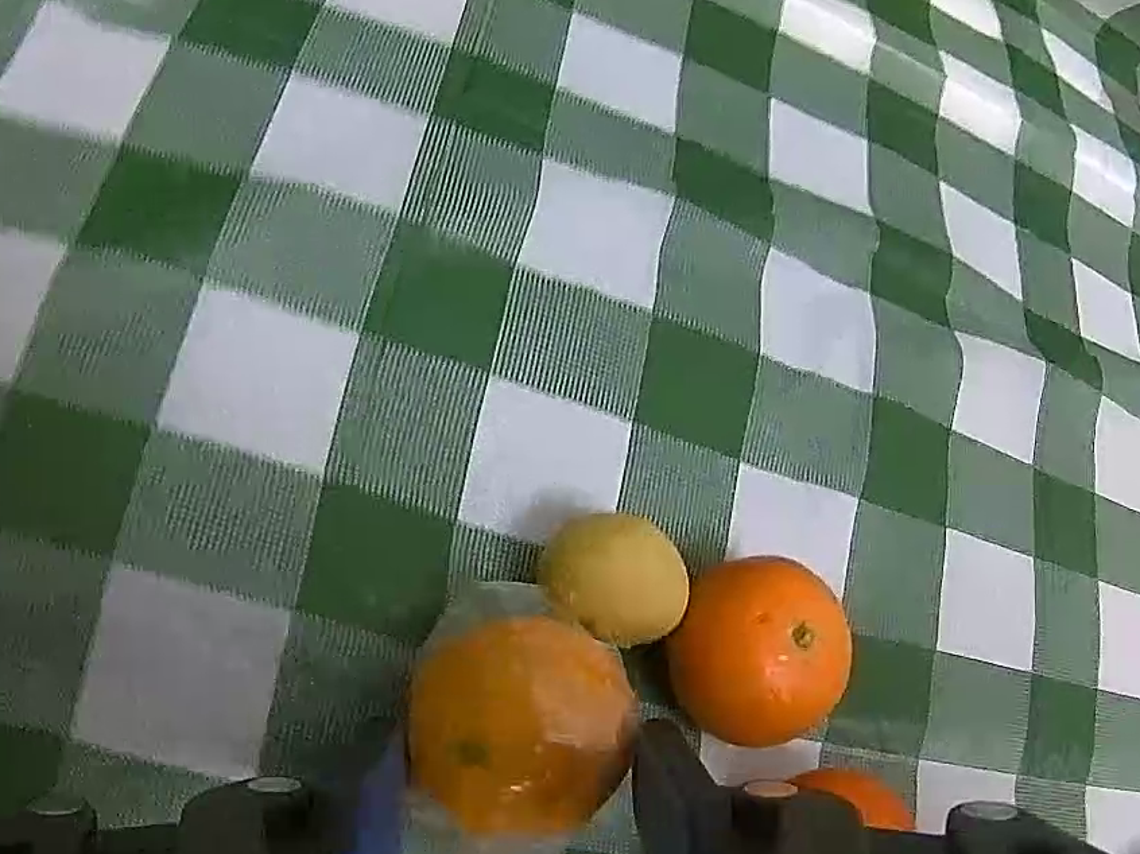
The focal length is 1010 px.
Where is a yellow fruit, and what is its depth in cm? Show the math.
Pixel: (609, 570)
Opposite edges: (559, 531), (679, 620)
Size in pixels = sqrt((679 - 559)^2 + (620 - 531)^2) = 149 px
Real size ≈ 2.9 cm
Distance = focal length * real size / size in pixels = 1010 * 2.9 / 149 = 19.7 cm
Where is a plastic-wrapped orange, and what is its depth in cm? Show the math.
Pixel: (520, 717)
Opposite edges: (407, 726), (635, 726)
Size in pixels = 635 - 407 = 228 px
Real size ≈ 3.3 cm
Distance = focal length * real size / size in pixels = 1010 * 3.3 / 228 = 14.6 cm
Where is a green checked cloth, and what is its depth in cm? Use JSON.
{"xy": [999, 115], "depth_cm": 29.7}
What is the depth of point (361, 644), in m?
0.18
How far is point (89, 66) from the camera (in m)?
0.19
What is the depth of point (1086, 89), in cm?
32.7
